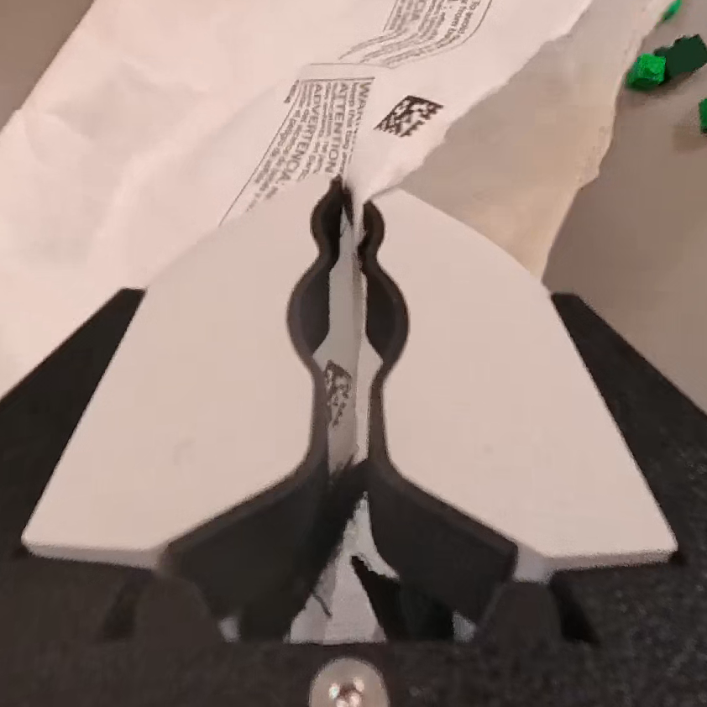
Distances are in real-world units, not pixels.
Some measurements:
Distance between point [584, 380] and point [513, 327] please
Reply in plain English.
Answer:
0.5 in or so.
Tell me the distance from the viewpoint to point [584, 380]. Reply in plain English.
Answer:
Roughly 3.3 in from the viewpoint.
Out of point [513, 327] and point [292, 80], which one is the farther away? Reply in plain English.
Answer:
Looks like point [292, 80].
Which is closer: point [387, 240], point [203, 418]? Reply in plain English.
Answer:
Point [203, 418], it seems.
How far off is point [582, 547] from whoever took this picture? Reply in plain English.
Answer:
Around 2.7 in.
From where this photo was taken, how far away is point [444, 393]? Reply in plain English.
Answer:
Approximately 3.2 in.
